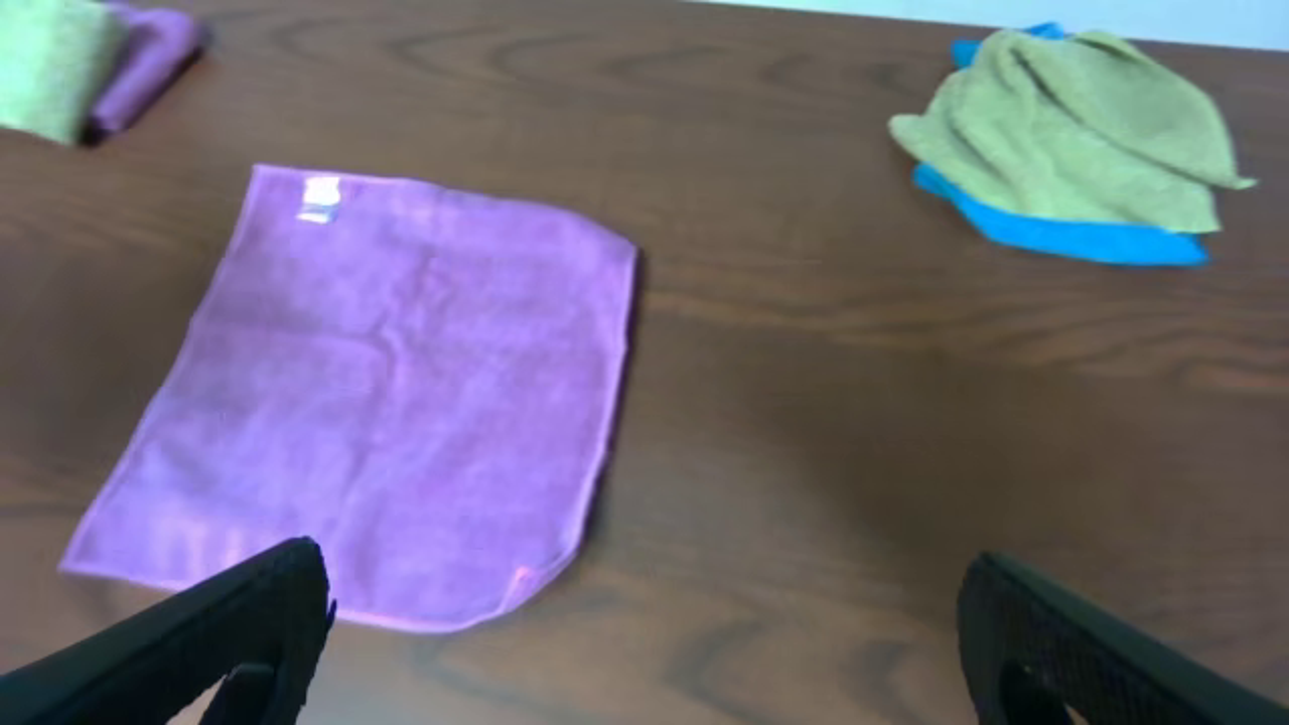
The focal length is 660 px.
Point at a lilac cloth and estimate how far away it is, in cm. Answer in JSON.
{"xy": [377, 419], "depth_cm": 40.2}
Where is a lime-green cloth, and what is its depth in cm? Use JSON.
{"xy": [1068, 129], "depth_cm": 45.0}
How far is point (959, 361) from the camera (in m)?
0.420
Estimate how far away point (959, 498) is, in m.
0.378
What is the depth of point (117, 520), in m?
0.376
